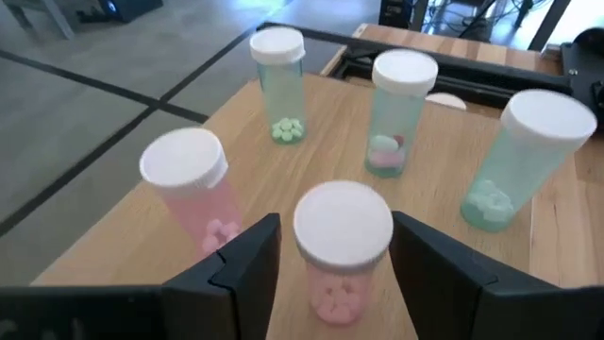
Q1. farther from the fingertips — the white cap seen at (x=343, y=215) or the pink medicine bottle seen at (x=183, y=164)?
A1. The pink medicine bottle.

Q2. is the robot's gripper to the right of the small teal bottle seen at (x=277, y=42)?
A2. Yep.

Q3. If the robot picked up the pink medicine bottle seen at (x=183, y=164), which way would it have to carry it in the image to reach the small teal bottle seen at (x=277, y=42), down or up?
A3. Up.

